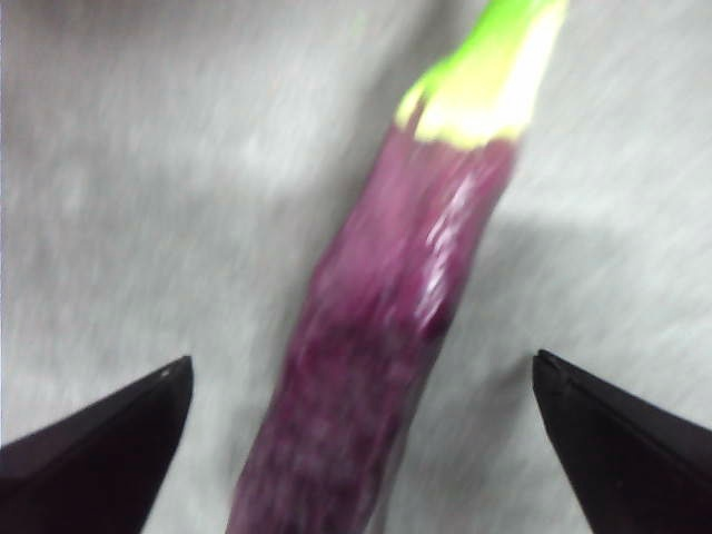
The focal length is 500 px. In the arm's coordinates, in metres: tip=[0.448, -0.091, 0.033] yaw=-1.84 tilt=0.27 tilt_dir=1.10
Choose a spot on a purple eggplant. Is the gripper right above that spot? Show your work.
Purple eggplant: pixel (389, 278)
Going straight down, the gripper lands at: (364, 369)
Offset right in the picture: about 0.008 m
Offset up in the picture: about 0.028 m
Picture right, in the arm's axes = (cos(yaw), sin(yaw)) = (cos(-1.84), sin(-1.84)) = (-0.266, -0.964)
Picture up, in the arm's axes = (-sin(yaw), cos(yaw)) = (0.964, -0.266)
Move = offset right * picture right + offset up * picture up = 0.008 * (-0.266, -0.964) + 0.028 * (0.964, -0.266) = (0.025, -0.015) m
Target = tip + move = (0.448, -0.091) + (0.025, -0.015) = (0.473, -0.106) m
Distance to move = sqrt(0.025^2 + (-0.015)^2) = 0.029 m
Lined up (within 0.02 m)? 0.029 >= 0.02, so no
